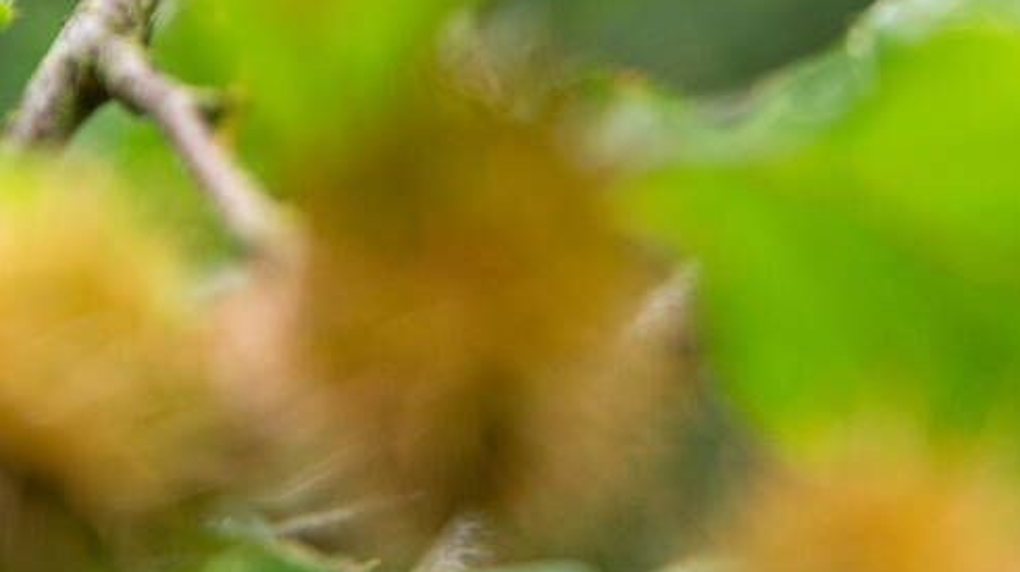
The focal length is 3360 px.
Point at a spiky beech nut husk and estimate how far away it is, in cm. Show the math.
Position in the image: (467, 325)
Endpoints: (467, 71), (467, 514)
Size in pixels = 514 - 71 = 443 px
Real size ~ 2.6 cm
Distance = focal length * real size / size in pixels = 3360 * 2.6 / 443 = 19.7 cm
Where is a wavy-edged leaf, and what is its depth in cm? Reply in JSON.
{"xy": [1018, 217], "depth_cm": 18.3}
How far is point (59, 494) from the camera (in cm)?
19.1
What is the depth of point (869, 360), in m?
0.192
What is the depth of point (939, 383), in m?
0.191
